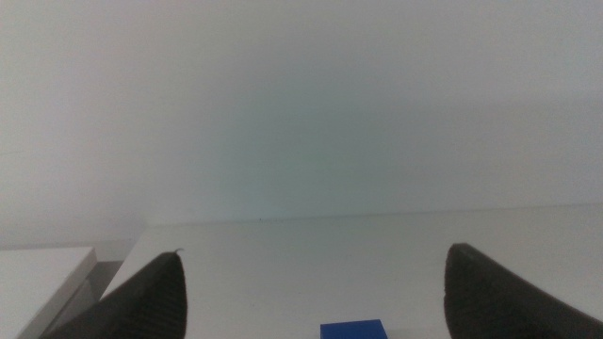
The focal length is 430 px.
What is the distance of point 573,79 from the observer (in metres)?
0.598

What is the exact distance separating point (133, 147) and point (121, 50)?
0.134 metres

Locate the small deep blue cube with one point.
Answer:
(353, 330)

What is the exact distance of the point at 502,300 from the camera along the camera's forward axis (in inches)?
3.50

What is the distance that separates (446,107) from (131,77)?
0.436m

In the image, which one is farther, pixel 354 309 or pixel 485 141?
pixel 485 141

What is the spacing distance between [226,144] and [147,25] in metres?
0.185

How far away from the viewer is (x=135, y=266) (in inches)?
21.46

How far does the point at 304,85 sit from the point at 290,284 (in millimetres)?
267

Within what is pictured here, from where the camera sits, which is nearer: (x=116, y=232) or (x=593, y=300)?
(x=593, y=300)

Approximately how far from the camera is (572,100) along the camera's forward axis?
60.9 centimetres

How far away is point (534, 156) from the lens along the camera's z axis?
63.7cm

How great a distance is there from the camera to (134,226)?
0.654m

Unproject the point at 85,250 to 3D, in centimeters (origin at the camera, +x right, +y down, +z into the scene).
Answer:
(-28.8, 10.9, 57.4)

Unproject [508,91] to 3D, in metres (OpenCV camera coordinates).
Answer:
(0.290, -0.109, 0.601)

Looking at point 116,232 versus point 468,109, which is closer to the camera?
point 468,109

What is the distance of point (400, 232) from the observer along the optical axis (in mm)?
608

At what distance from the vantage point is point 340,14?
1.830 feet
